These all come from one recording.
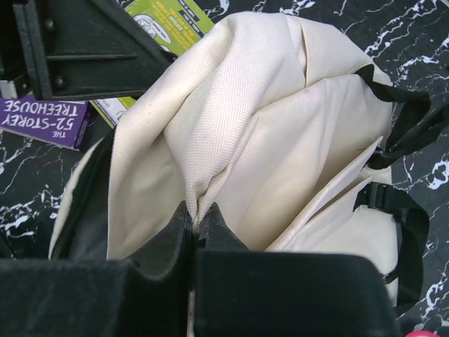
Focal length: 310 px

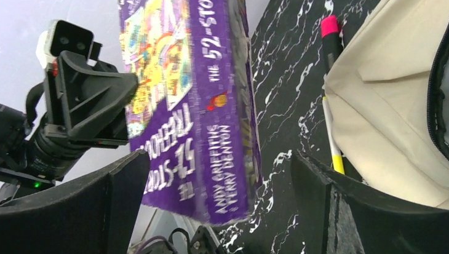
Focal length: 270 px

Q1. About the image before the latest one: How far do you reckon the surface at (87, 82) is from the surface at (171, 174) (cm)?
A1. around 7.5cm

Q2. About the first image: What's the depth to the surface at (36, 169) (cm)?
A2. around 43.9cm

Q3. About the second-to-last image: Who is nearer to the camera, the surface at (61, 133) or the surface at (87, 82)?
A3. the surface at (87, 82)

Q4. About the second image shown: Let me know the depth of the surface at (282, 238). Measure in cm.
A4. around 40.2cm

